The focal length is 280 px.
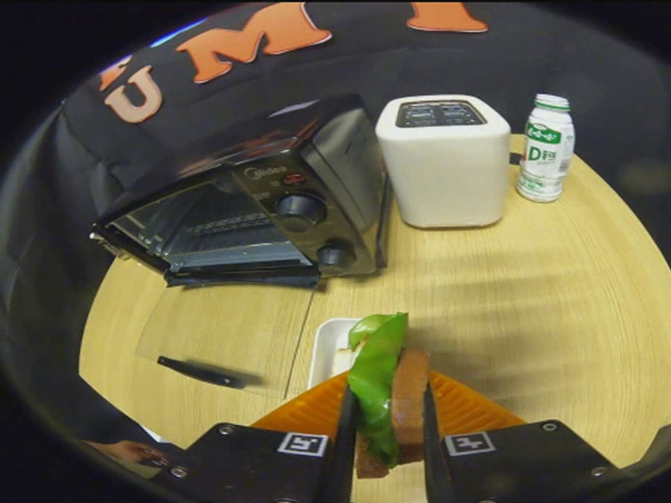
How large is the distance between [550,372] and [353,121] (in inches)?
12.49

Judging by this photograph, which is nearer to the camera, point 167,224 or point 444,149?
point 444,149

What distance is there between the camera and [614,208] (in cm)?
22.0

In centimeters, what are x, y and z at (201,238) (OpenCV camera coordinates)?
(-23.3, -3.1, 45.1)

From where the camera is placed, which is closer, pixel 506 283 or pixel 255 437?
pixel 255 437

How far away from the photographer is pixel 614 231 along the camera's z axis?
0.682 ft

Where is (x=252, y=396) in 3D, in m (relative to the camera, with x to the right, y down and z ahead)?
(-0.105, 0.185, 0.279)

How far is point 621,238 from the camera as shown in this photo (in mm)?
199

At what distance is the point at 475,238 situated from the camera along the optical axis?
27.8cm

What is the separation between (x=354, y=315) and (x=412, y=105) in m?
0.273

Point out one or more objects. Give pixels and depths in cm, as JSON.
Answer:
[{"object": "white pop-up toaster", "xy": [444, 162], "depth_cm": 22.1}, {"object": "orange ridged plate", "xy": [469, 410], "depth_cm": 8.1}, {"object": "sandwich", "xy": [389, 391], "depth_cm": 10.4}, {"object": "white tray", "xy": [330, 345], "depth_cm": 25.4}, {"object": "black toaster oven", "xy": [252, 198], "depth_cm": 18.7}, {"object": "round wooden table", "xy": [564, 302], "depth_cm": 20.1}]

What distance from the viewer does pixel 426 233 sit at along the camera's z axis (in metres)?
0.303

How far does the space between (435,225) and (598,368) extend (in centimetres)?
24.5

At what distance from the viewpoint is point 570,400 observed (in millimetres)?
150

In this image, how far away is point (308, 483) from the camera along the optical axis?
4.6 cm

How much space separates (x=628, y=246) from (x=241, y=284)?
1.610 ft

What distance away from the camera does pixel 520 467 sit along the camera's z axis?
0.124 ft

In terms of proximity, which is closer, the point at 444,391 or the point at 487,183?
the point at 444,391
